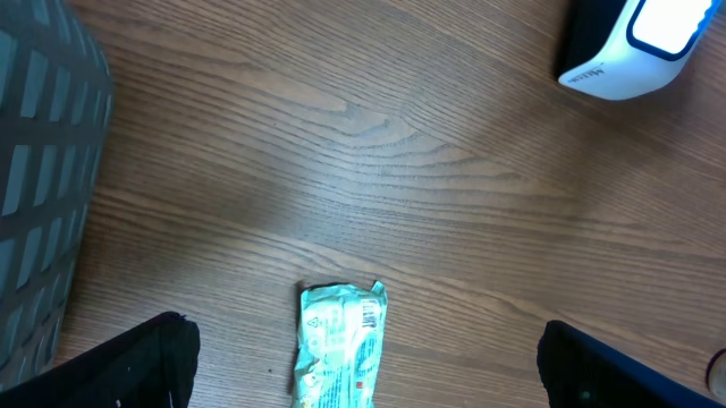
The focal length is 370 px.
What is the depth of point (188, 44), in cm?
27.0
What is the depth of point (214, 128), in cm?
28.2
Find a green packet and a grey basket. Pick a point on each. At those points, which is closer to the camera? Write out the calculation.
Green packet: at (342, 328), depth ≈ 30.4 cm
Grey basket: at (57, 88), depth ≈ 15.0 cm
Depths: 15.0 < 30.4
Answer: grey basket
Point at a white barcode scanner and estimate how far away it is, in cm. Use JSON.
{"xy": [633, 35], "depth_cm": 29.8}
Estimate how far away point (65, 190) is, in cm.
18.8
